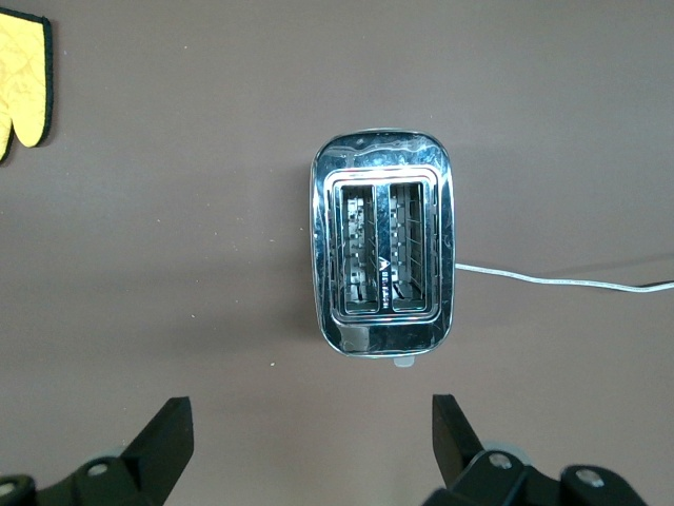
> How far into the scene is the toaster @ (382, 253), counting from the camera (cm)? Use a full sentence.
Along the camera's viewing axis, the toaster @ (382, 253) is 44.3 cm out.
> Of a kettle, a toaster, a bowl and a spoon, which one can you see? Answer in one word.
Toaster
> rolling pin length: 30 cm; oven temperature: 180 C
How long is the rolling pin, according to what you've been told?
The rolling pin is 30 cm long.
> how about pixel (567, 253), is it farther than 40 cm from the camera
(yes/no)
Yes
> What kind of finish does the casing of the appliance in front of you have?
Shiny, mirror-like chrome
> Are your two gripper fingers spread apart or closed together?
Your two gripper fingers are spread apart.
